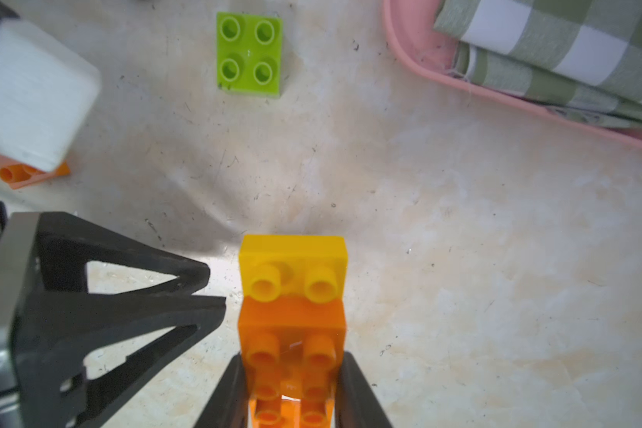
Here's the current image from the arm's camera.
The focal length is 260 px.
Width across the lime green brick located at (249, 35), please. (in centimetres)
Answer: 3.1
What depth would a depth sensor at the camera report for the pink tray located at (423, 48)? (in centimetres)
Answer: 13.6
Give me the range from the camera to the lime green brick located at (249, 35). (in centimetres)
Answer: 12.6
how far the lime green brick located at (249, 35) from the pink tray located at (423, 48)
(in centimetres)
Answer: 9.0
